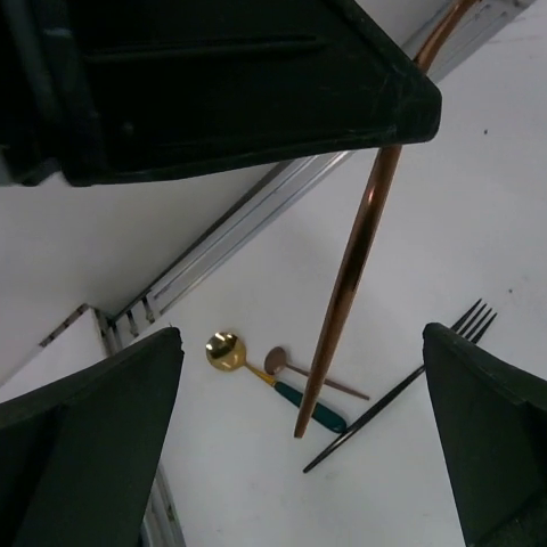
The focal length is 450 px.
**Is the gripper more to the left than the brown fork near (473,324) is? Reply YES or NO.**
YES.

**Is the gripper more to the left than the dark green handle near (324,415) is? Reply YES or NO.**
YES.

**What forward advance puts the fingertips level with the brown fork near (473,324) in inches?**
5.3 inches.

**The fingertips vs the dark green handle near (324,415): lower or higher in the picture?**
Higher.

